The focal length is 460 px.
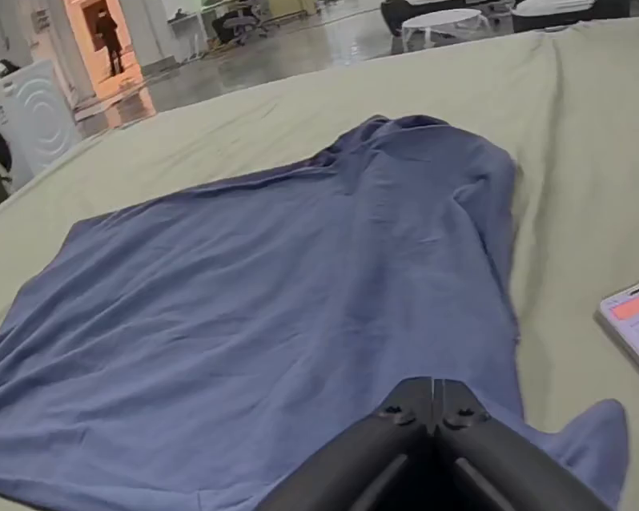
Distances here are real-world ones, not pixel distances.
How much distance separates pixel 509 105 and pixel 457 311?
0.43 metres

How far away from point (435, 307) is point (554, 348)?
86mm

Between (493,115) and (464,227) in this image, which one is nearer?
(464,227)

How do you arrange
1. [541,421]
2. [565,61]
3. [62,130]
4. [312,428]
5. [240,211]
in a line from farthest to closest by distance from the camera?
[62,130]
[565,61]
[240,211]
[312,428]
[541,421]

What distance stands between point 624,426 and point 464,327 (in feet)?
0.39

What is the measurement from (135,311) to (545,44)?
0.93 metres

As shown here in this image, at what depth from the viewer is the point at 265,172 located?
0.62 m

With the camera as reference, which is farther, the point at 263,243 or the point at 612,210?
the point at 263,243

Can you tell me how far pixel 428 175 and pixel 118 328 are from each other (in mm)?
345

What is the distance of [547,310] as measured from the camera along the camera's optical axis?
0.29 meters

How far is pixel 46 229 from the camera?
780 millimetres

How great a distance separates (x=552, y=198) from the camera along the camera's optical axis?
38.3 cm

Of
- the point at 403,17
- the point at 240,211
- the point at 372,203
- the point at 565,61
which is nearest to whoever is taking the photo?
the point at 372,203

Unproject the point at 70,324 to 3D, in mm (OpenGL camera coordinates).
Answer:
(-277, -81, -463)

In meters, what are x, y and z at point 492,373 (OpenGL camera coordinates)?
(0.099, -0.073, -0.253)

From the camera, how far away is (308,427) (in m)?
0.27

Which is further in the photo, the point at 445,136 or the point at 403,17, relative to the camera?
the point at 403,17

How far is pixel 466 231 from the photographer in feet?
1.16

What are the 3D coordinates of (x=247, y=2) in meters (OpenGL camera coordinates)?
(-1.363, 4.033, -6.707)

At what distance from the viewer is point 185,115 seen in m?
1.19

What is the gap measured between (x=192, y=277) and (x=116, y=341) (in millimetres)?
104

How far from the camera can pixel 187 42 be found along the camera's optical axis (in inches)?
273.63

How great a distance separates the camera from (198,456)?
0.28 m
